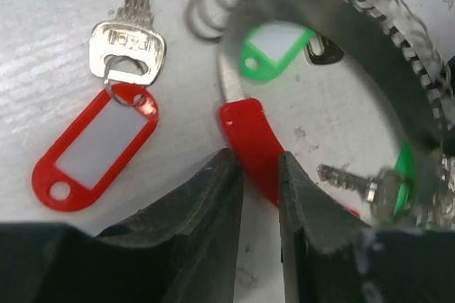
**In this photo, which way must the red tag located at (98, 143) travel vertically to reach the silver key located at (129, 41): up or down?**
Up.

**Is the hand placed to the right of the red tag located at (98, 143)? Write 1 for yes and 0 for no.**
1

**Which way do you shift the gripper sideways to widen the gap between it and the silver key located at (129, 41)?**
Right.

